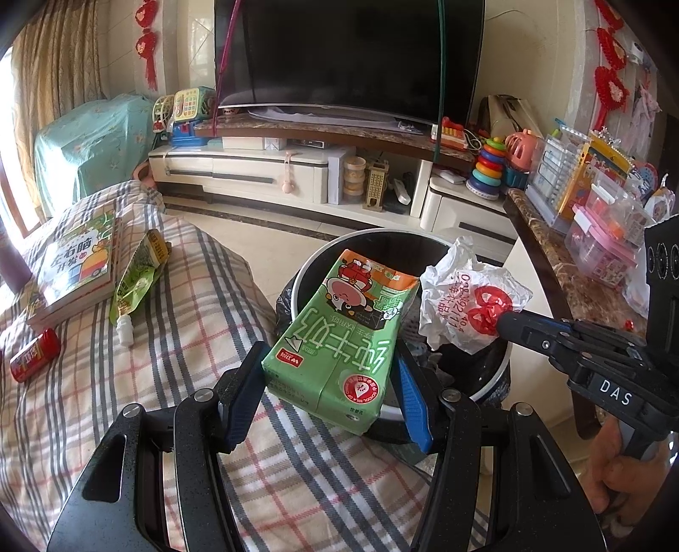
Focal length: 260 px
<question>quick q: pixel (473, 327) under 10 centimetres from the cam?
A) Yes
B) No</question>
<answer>B</answer>
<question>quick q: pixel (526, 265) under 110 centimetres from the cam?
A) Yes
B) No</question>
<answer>A</answer>
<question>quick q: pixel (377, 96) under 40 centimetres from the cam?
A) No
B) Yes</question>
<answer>A</answer>
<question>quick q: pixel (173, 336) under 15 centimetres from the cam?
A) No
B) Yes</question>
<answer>A</answer>
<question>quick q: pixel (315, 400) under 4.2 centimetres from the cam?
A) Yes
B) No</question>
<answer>B</answer>
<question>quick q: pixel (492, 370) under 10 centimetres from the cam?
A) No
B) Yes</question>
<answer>A</answer>
